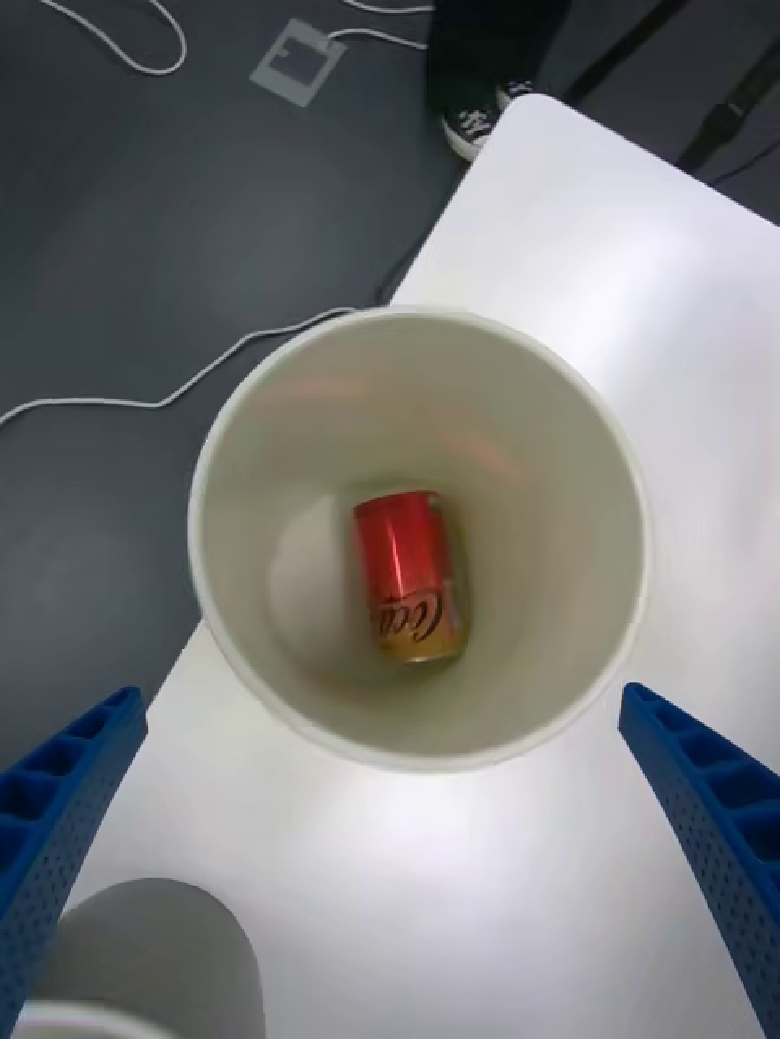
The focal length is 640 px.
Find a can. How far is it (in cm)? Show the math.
Pixel: (408, 577)
Edges: (393, 494), (424, 661)
Apparent size = sqrt((424 - 393)^2 + (661 - 494)^2) = 170 px
Physical size: about 11.5 cm
Depth = focal length * physical size / apparent size = 640 * 11.5 / 170 = 43.3 cm
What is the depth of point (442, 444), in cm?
42.3
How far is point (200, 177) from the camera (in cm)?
142.7
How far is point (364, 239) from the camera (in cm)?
144.6
